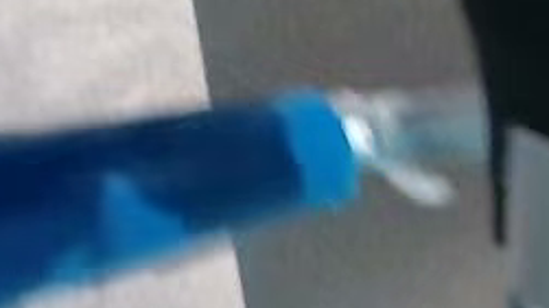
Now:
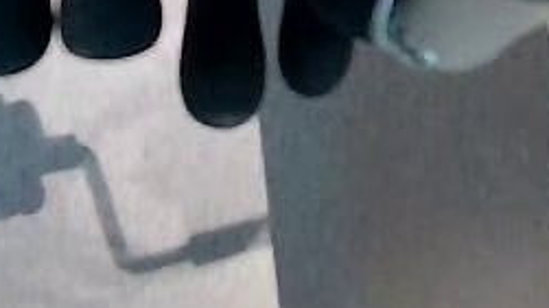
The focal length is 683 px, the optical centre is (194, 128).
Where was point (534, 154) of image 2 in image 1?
hidden
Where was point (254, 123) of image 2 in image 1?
hidden
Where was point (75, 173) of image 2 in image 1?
hidden
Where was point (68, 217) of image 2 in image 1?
hidden
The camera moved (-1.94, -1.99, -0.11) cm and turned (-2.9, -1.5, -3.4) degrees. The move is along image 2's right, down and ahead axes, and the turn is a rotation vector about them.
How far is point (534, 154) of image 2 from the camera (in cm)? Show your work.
In image 1: hidden, so can't triangulate
Depth by eye ≈ 65.7 cm
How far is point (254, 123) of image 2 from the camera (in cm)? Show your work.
In image 1: hidden, so can't triangulate
Depth by eye ≈ 50.8 cm
